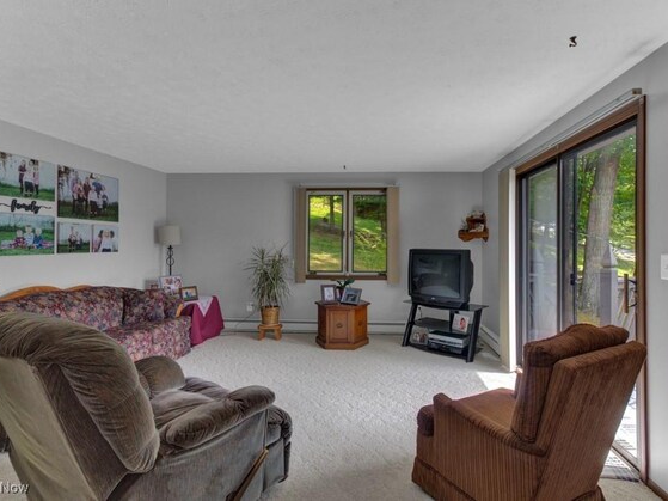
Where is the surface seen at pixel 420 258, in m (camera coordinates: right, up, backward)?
(1.09, -0.11, -4.57)

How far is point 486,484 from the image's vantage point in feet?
4.89

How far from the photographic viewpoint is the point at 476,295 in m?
5.06

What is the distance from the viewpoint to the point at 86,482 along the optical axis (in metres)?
1.21

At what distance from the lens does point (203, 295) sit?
208 inches

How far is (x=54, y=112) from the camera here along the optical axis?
2969mm

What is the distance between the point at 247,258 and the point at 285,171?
4.51ft

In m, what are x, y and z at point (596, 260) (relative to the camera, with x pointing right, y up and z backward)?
(1.88, -0.07, -2.55)

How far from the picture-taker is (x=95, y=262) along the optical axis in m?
4.21

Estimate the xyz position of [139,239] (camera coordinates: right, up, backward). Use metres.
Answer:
(-2.58, 0.14, -4.92)

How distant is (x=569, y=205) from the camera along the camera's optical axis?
288 cm

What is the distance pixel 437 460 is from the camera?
1.76 m

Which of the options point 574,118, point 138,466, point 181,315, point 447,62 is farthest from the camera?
point 181,315

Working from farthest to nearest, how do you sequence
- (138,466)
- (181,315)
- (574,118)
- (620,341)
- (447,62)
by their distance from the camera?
(181,315) → (574,118) → (447,62) → (620,341) → (138,466)

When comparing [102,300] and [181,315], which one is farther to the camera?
[181,315]

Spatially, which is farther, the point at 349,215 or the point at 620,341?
the point at 349,215

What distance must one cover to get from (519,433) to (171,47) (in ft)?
7.97

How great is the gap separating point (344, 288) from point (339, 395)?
1820 mm

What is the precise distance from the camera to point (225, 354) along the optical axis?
165 inches

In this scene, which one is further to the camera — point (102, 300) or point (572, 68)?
point (102, 300)

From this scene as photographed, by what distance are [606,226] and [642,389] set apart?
3.50 feet

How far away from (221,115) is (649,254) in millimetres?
3027

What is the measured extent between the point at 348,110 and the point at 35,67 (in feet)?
6.46
